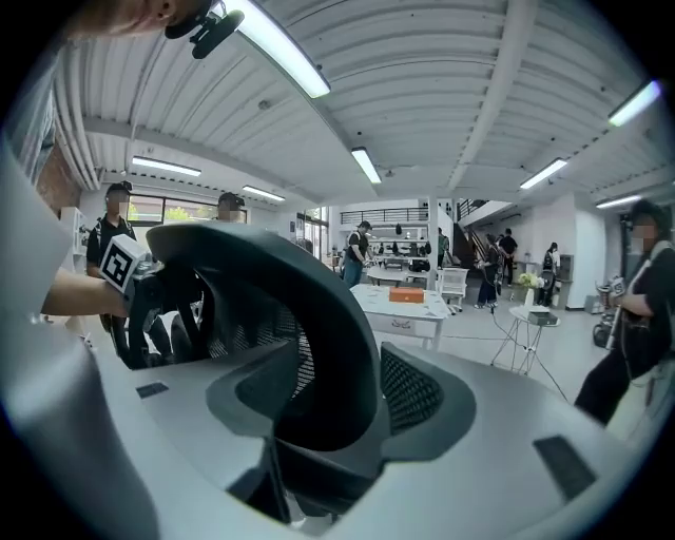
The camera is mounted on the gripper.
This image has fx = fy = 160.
Distance, the white table @ 406,307 to the point at 193,215 in m? Number only.
Answer:
5.33
Distance, the point at 320,159 to the point at 237,133 in m? Number only.
Answer:
1.51
Distance, the point at 332,176 to the point at 458,168 in m? Number only.
Answer:
2.71
